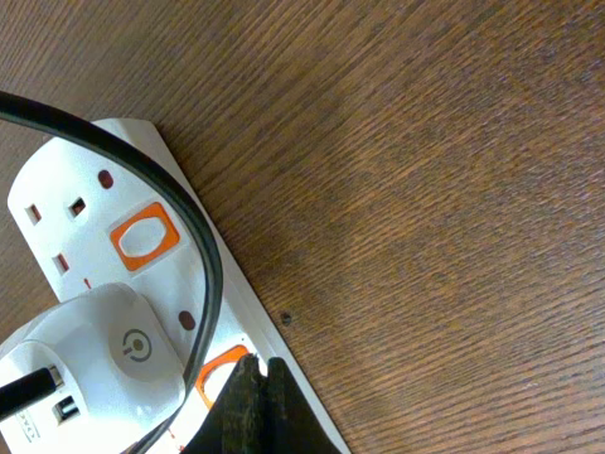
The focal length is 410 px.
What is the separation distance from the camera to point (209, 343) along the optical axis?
132mm

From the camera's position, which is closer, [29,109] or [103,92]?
[29,109]

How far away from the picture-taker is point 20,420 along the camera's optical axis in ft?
0.394

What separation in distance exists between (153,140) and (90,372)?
0.284 ft

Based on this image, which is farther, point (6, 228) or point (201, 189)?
point (6, 228)

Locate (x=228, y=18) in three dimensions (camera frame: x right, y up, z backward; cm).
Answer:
(-2.7, 7.7, -14.8)

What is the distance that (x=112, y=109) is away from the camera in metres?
0.174

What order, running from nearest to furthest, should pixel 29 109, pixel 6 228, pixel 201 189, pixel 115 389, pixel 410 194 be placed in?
pixel 29 109, pixel 115 389, pixel 410 194, pixel 201 189, pixel 6 228

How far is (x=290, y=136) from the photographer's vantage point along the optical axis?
146 mm

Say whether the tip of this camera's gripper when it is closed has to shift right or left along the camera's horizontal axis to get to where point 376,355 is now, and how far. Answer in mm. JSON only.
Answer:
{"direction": "right", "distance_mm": 34}

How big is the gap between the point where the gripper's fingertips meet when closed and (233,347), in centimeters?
4.5

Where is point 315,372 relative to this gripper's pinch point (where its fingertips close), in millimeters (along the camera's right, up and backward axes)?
(13, -20, -61)

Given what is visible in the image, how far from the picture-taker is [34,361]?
0.386ft

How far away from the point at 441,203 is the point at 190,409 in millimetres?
113

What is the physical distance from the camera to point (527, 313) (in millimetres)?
128

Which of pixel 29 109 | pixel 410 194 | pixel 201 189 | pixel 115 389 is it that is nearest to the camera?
pixel 29 109

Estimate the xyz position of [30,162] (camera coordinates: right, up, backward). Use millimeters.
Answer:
(-108, 26, -153)

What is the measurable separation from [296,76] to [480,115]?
60 mm

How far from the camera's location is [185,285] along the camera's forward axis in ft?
0.450

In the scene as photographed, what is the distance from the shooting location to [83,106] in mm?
181

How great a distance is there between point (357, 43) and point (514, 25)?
0.044 m

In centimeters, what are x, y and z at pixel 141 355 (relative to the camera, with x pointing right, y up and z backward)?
(-4.9, -3.9, -12.0)

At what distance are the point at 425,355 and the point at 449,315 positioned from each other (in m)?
0.016

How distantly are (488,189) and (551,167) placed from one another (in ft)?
0.055

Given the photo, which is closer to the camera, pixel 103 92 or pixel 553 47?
pixel 553 47

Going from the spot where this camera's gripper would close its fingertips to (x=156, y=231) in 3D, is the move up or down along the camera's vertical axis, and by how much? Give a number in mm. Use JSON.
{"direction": "up", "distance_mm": 33}

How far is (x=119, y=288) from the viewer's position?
0.422 feet
